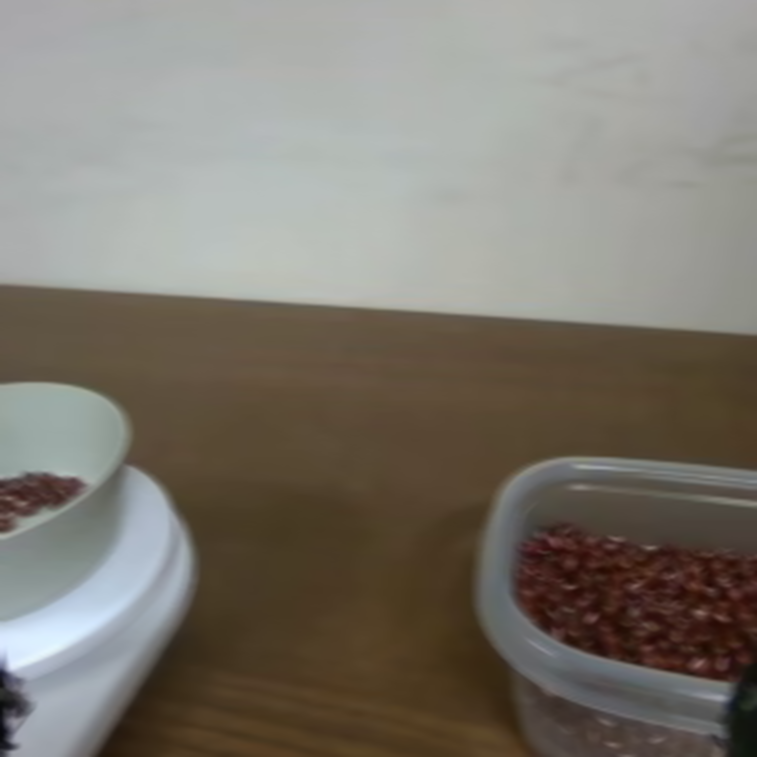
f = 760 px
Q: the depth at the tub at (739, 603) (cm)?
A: 27.8 centimeters.
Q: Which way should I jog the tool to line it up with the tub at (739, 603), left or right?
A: Right.
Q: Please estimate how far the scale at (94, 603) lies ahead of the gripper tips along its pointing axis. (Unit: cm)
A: 15.8 centimeters.
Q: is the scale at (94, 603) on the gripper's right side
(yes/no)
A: No.
